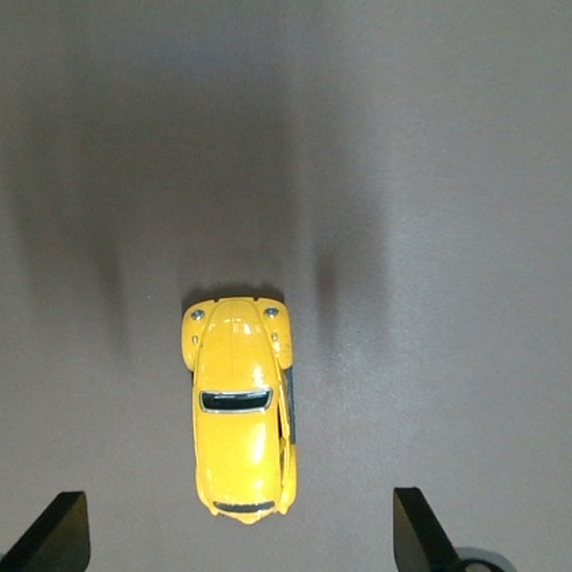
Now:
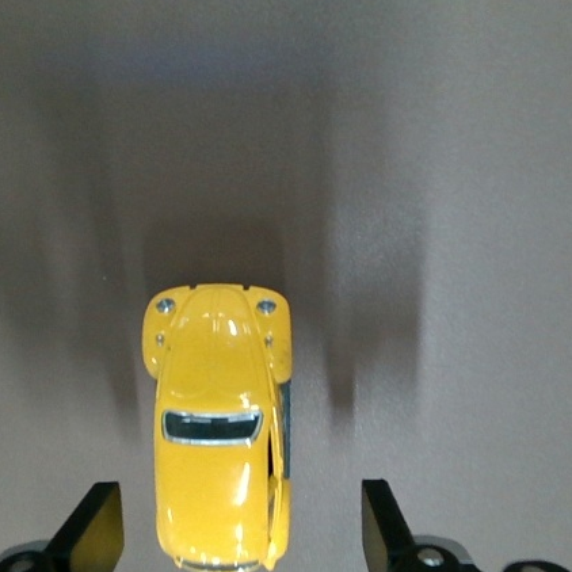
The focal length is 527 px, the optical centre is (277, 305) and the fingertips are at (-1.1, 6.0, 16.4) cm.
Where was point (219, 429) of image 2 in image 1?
[241, 402]
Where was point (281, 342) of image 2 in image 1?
[283, 337]
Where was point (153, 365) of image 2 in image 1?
[190, 359]
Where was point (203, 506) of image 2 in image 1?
[232, 461]
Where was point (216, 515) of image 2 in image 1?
[241, 468]
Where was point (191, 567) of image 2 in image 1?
[223, 509]
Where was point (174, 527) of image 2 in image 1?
[211, 480]
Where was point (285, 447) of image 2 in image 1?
[290, 417]
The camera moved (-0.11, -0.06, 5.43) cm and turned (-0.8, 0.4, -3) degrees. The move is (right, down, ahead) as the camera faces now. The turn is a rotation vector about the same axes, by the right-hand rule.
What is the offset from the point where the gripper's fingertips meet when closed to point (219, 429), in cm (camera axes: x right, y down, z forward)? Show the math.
Same point in image 1: (241, 402)
Lens distortion: small
Corrected for the turn = (241, 402) rotated by (0.8, -0.4, 3) degrees = (233, 392)
Disparity in y = 392 - 429 = -37 px
Pixels from centre = 392 - 305 = 87 px
Depth = (focal length * move down - pixels from centre * move ahead) / disparity = (527 * (-0.06) - 87 * 5.43) / (-37) = (-31.62 - 472.41) / (-37) = -504.03 / (-37) = 13.6 cm
Right of the camera = (x - centre x) * depth / focal length = (219 - 277) * 13.6 / 527 = -1.5 cm
Down from the camera = (y - centre y) * depth / focal length = (429 - 305) * 13.6 / 527 = 3.2 cm
Offset = (right, down, depth) - fingertips = (-1.5, 3.2, 13.6) - (-1.1, 6.0, 16.4) = (-0.4, -2.8, -2.8) cm
Would closing now pinch that exact spot? no
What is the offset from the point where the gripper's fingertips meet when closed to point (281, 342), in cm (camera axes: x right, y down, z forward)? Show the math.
Same point in image 1: (283, 337)
Lens distortion: small, but the point shifts too little to triangulate reliably
Depth by eye ~ 14.4 cm
Right of the camera = (x - centre x) * depth / focal length = (281 - 277) * 14.4 / 527 = 0.1 cm
Down from the camera = (y - centre y) * depth / focal length = (342 - 305) * 14.4 / 527 = 1.0 cm
Offset = (right, down, depth) - fingertips = (0.1, 1.0, 14.4) - (-1.1, 6.0, 16.4) = (1.2, -5.0, -2.0) cm
Would closing now pinch that exact spot? no
